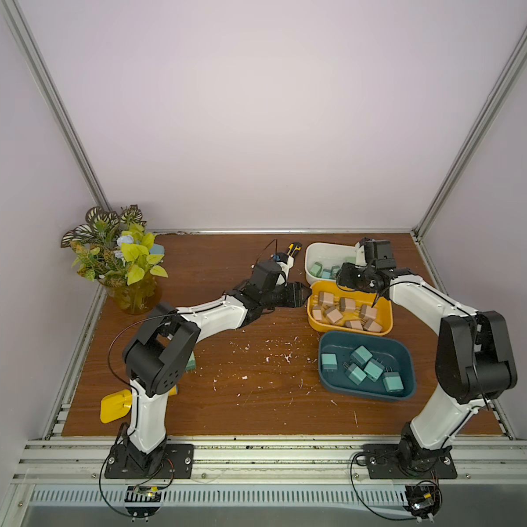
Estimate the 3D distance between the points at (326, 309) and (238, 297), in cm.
38.3
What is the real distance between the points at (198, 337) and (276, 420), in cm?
42.8
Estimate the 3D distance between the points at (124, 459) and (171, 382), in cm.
38.3
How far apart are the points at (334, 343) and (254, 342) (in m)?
0.232
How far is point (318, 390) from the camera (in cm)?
85.2
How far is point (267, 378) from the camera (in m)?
0.877
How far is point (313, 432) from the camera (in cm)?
79.1
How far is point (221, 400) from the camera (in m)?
0.846
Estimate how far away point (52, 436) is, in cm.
81.5
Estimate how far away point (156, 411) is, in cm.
59.0
